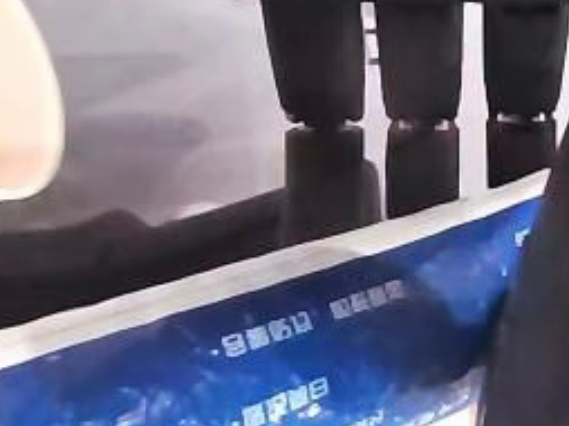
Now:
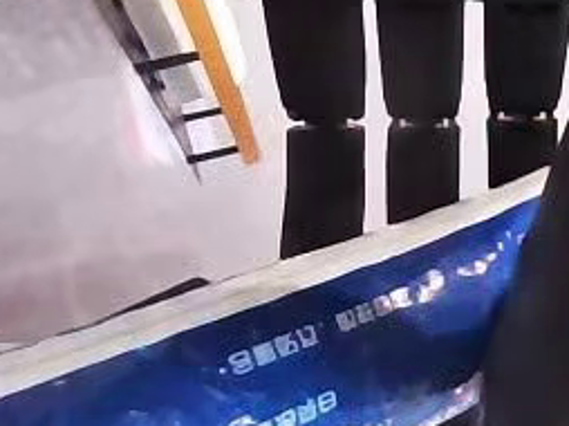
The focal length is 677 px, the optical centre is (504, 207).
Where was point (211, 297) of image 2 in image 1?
on the gripper
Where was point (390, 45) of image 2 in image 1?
on the gripper
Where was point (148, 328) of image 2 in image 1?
on the gripper
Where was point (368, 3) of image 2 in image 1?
on the gripper
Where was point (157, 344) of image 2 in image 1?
on the gripper
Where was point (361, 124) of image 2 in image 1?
on the gripper
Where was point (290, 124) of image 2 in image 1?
on the gripper
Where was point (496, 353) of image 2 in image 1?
on the gripper
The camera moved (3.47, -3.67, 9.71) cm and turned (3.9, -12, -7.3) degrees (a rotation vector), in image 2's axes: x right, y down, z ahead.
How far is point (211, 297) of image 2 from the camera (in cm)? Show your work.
Match in image 1: it moves with the camera, so can't triangulate
Estimated depth ≈ 6.0 cm
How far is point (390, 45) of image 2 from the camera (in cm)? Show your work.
Match in image 1: it moves with the camera, so can't triangulate
Estimated depth ≈ 6.2 cm
